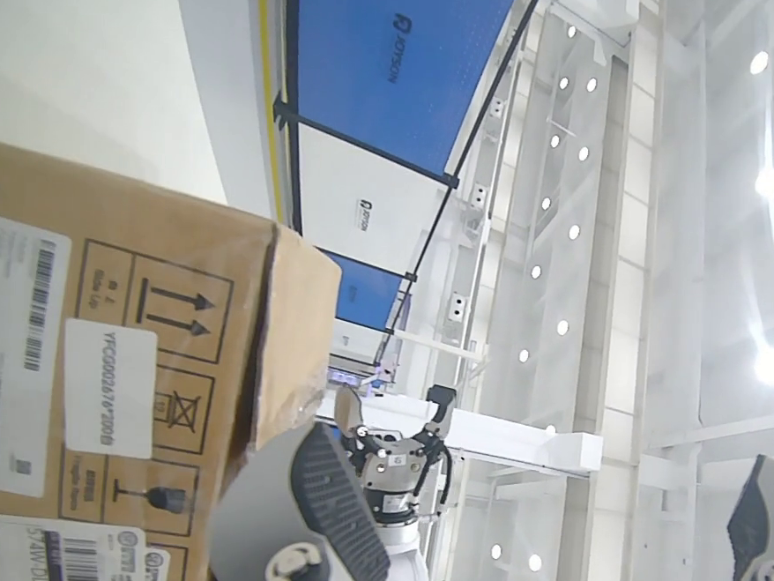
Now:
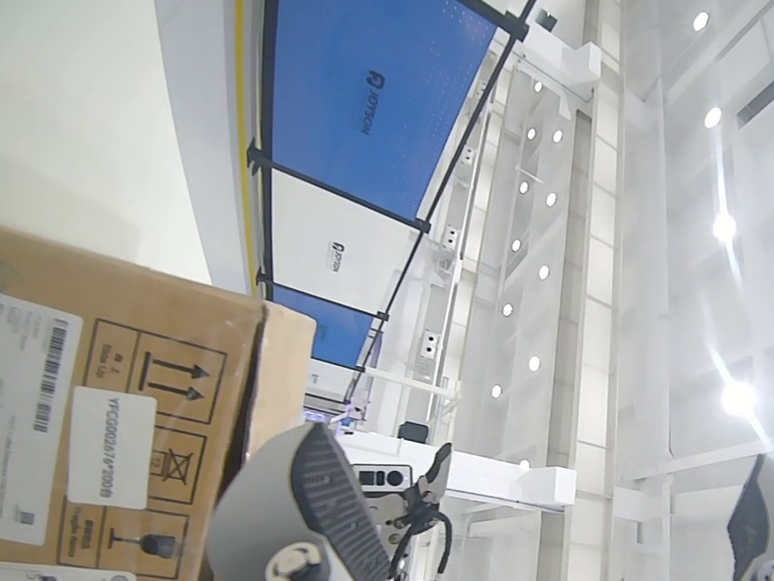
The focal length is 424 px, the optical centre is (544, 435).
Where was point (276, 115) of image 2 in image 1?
[300, 66]
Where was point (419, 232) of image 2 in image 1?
[447, 188]
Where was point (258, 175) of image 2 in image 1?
[285, 131]
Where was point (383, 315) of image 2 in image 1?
[412, 276]
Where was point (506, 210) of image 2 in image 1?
[536, 166]
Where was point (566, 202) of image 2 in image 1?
[599, 156]
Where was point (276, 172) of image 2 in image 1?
[302, 126]
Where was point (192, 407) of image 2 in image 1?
[197, 344]
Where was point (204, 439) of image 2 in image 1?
[213, 381]
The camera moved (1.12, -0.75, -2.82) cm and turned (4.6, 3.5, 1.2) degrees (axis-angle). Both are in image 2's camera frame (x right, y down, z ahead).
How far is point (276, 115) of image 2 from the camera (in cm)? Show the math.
In image 1: (300, 66)
Lens distortion: too large to triangulate
Depth by eye ≈ 224.4 cm
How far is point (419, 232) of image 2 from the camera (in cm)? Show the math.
In image 1: (447, 188)
Lens distortion: small
With the camera's turn undone = (447, 188) rotated by (-4.6, -3.5, -1.2) degrees = (419, 230)
Shift in y = 230 - 232 = -2 px, too small to triangulate
Depth by eye ≈ 298.2 cm
